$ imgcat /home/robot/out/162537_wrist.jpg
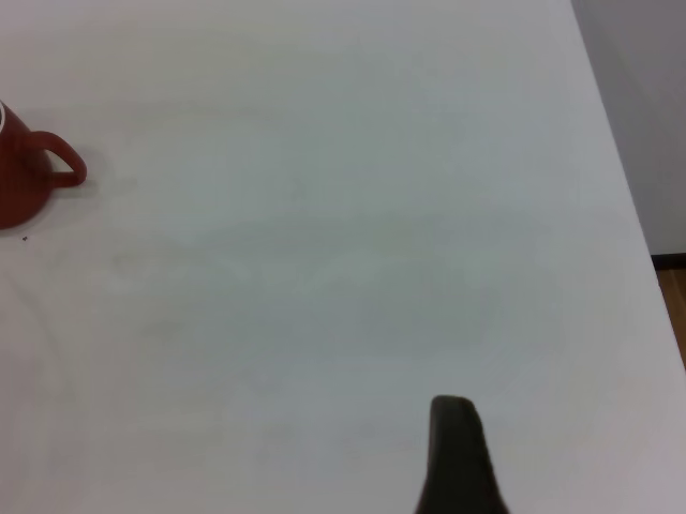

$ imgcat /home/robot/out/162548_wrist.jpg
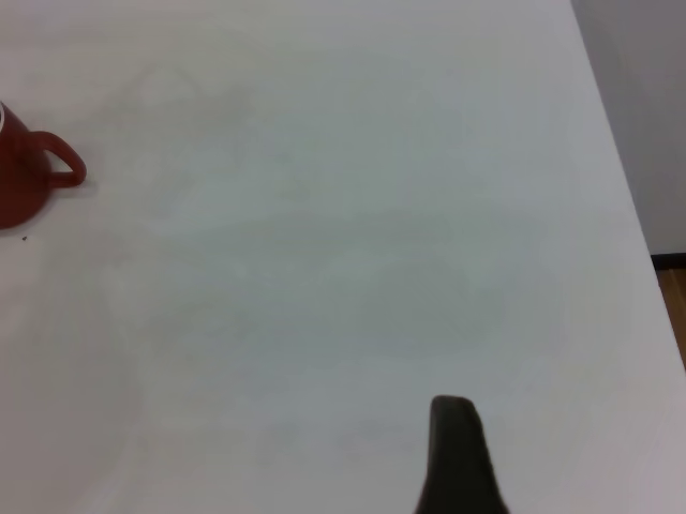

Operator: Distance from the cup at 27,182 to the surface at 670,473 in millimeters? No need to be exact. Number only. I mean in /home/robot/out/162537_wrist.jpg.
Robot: 421
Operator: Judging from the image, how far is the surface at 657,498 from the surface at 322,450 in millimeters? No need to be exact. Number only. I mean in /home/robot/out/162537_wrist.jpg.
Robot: 187
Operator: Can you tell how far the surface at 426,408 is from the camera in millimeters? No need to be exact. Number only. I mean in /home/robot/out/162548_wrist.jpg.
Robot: 395
